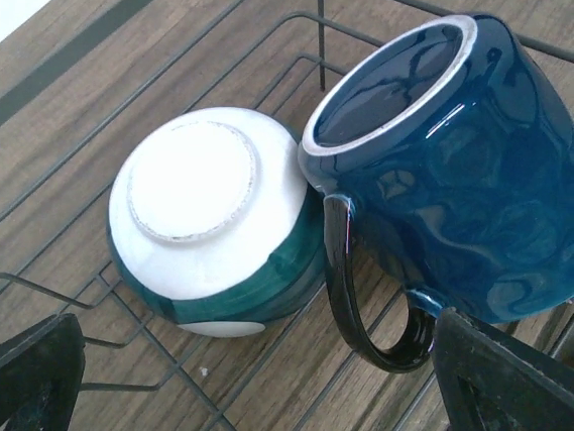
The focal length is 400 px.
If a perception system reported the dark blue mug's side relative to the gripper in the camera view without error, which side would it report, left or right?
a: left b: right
b
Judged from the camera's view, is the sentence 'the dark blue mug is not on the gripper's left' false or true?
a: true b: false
a
